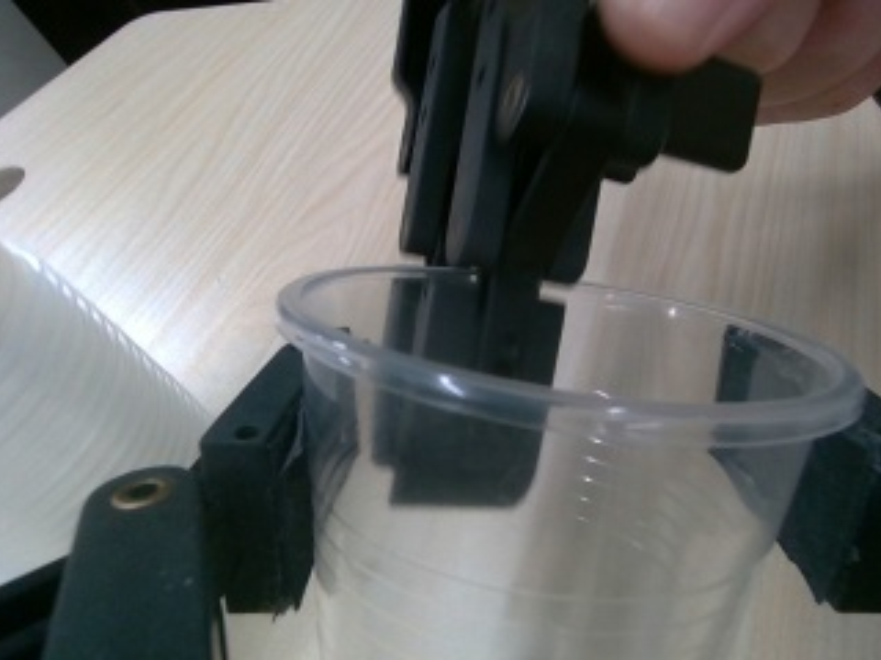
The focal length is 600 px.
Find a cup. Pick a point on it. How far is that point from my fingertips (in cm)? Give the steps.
Where the fingertips would meet: pixel (527, 369), depth ≈ 11.4 cm
Cup: pixel (554, 493), depth ≈ 6.0 cm
Ahead = object depth - fingertip depth = 6.0 - 11.4 = -5.4 cm
Right of the fingertips ≈ -0.2 cm
Down from the fingertips ≈ 0.9 cm
Straight-line distance = sqrt(ahead^2 + right^2 + down^2) = sqrt((-5.4)^2 + (-0.2)^2 + 0.9^2) = 5.5 cm
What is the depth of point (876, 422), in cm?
7.4
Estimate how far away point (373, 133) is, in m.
0.33
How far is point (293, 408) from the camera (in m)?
0.08
